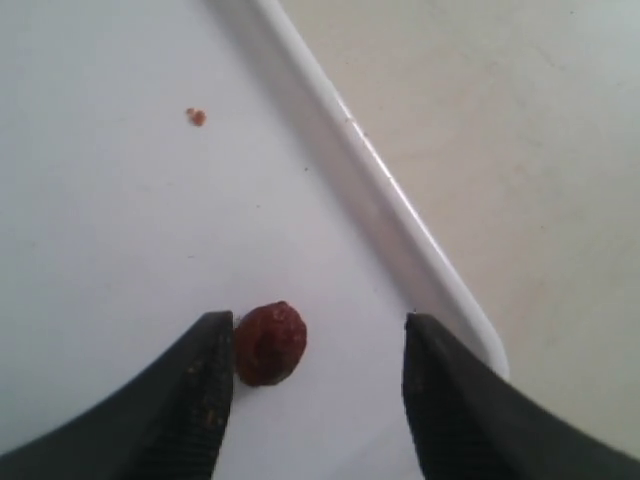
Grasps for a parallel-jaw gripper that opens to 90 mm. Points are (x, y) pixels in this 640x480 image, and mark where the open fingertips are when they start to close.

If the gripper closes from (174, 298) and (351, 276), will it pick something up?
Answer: No

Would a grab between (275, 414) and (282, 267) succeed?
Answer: Yes

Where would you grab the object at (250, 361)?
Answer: [[207, 344], [336, 335]]

